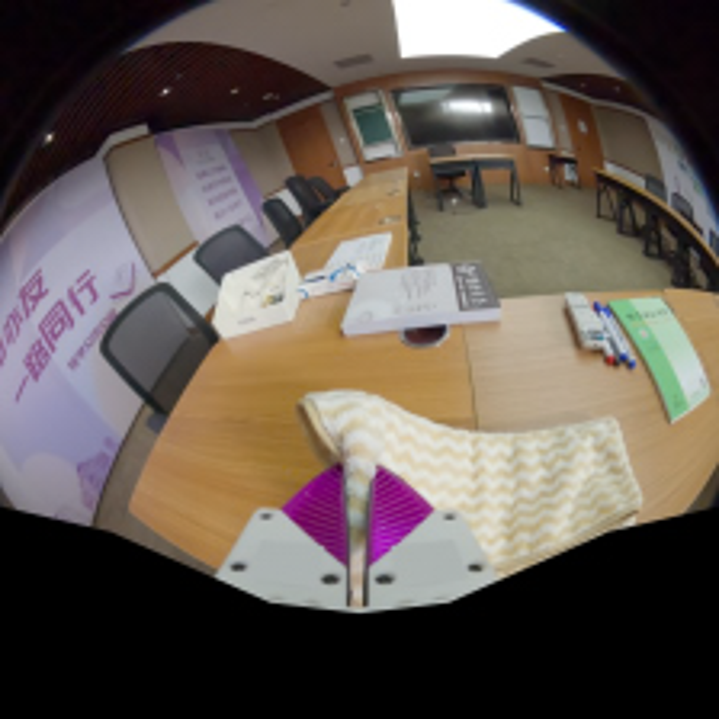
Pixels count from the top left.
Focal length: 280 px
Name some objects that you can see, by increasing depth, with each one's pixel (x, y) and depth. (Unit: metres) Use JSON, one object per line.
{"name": "thick gray book", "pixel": [434, 293], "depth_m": 0.502}
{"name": "white tissue box", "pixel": [264, 293], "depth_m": 0.643}
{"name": "white paper sheet", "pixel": [370, 248], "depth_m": 0.820}
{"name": "black mesh chair", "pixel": [155, 341], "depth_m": 0.912}
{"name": "black mesh chair", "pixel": [232, 248], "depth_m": 1.402}
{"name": "black mesh chair", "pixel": [287, 226], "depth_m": 1.788}
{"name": "black mesh chair", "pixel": [303, 194], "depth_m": 2.245}
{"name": "black mesh chair", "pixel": [319, 184], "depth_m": 2.815}
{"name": "purple banner", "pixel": [210, 181], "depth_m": 2.874}
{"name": "black mesh chair", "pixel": [447, 174], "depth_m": 3.366}

